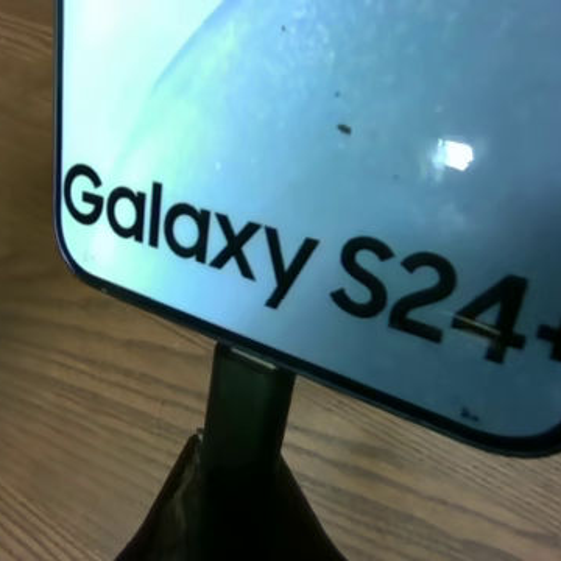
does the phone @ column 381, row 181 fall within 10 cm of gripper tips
Yep
